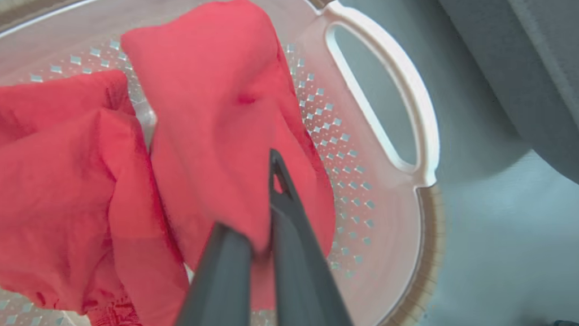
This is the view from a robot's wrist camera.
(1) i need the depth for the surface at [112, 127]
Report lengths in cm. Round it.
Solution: About 16 cm.
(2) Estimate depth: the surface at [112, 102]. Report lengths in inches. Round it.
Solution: About 7 in.
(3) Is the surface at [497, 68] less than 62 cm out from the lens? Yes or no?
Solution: Yes.
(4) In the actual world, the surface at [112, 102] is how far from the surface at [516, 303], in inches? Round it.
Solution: About 20 in.
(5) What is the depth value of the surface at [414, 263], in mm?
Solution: About 164 mm.
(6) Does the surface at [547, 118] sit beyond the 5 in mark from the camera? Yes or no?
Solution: Yes.
